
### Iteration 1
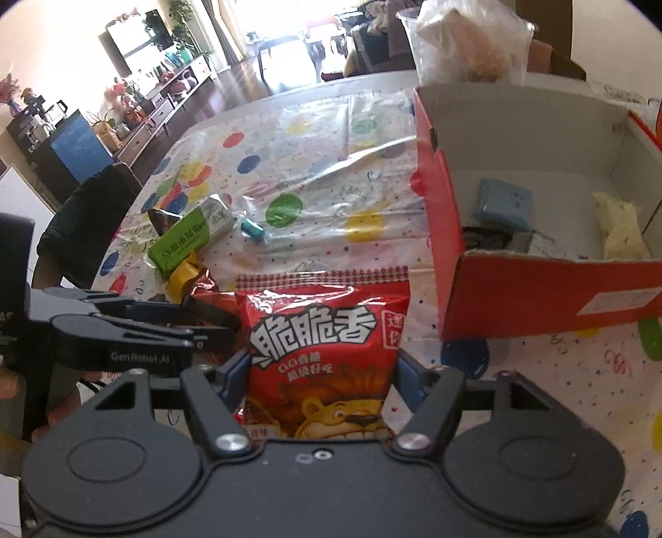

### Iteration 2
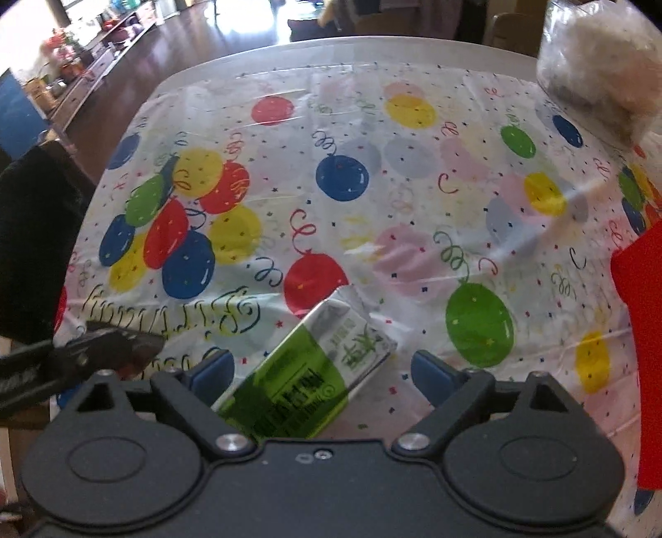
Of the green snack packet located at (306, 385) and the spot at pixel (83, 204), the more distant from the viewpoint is the spot at pixel (83, 204).
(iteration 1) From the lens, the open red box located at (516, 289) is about 0.146 m away.
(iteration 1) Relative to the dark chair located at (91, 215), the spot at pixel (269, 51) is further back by 2.234 m.
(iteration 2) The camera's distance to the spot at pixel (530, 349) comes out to 0.157 m.
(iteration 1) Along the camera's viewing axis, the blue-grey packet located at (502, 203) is 0.247 m out.
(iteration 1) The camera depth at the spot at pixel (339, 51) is 2.648 m.
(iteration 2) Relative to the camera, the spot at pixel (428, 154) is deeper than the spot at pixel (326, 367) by 0.074 m.
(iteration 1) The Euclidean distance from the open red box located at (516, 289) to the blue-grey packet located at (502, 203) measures 0.141 m.
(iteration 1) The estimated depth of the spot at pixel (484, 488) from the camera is 0.040 m.
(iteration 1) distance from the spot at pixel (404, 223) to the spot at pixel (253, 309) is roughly 0.199 m
